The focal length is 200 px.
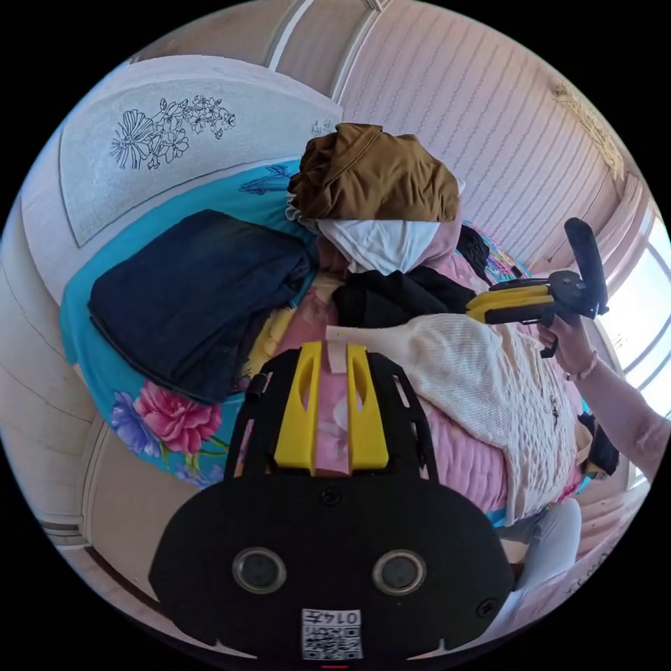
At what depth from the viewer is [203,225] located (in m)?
0.29

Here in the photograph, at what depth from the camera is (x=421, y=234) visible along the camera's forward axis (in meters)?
0.34

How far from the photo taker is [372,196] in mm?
257

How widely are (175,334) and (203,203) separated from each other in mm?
493

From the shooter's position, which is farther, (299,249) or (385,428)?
(299,249)

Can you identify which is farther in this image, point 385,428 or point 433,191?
point 433,191

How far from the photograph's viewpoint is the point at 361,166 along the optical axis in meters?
0.22

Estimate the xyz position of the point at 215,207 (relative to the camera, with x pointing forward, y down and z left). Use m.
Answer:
(0.406, -0.375, 0.336)

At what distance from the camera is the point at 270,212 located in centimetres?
44.0

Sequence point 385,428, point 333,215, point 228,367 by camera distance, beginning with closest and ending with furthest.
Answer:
point 385,428 → point 228,367 → point 333,215

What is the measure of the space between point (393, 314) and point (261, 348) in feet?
0.62

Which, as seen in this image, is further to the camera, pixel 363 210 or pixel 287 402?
pixel 363 210

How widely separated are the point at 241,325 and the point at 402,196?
1.063 ft

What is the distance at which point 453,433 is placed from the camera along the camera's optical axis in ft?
0.84

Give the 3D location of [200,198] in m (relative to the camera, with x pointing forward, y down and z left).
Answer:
(0.403, -0.426, 0.403)

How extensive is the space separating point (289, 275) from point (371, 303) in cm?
13.1

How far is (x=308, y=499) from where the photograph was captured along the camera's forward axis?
1.76 inches

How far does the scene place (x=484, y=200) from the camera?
3.864 feet

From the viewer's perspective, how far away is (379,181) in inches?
9.49

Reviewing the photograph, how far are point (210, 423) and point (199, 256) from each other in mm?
250

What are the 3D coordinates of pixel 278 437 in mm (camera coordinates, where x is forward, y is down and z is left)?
(67, 35, 22)

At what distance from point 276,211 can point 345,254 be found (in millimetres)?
300

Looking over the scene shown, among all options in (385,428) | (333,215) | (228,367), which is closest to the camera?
(385,428)
